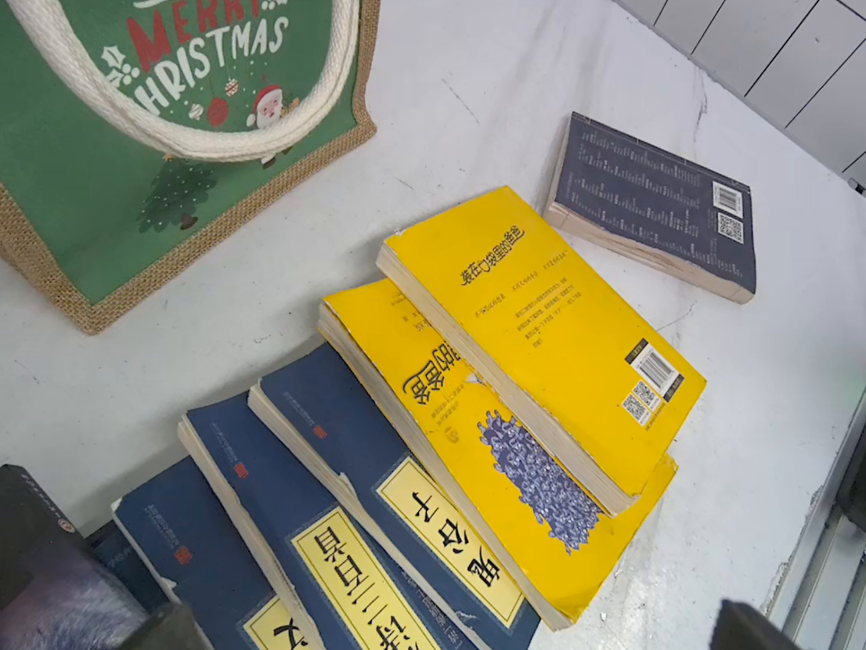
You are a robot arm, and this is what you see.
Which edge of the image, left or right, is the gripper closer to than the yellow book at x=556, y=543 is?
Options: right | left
left

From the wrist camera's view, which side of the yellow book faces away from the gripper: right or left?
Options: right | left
right

